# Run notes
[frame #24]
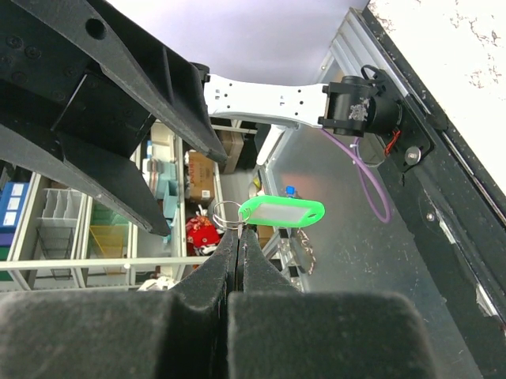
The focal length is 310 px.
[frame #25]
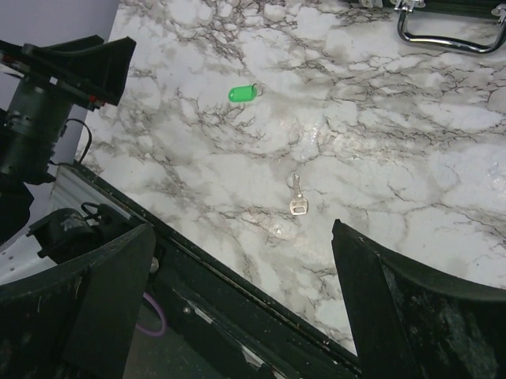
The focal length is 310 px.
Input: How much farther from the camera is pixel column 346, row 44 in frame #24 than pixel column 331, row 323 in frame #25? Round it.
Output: 0.30 m
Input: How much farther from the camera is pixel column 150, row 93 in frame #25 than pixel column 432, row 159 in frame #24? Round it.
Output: 0.10 m
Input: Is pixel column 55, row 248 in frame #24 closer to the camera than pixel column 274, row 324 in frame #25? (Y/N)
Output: N
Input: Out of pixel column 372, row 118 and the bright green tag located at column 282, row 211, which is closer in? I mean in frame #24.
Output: the bright green tag located at column 282, row 211
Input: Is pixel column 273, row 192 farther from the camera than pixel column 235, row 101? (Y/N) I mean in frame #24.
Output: Y
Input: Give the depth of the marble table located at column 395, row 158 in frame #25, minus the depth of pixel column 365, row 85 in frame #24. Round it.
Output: -0.12 m
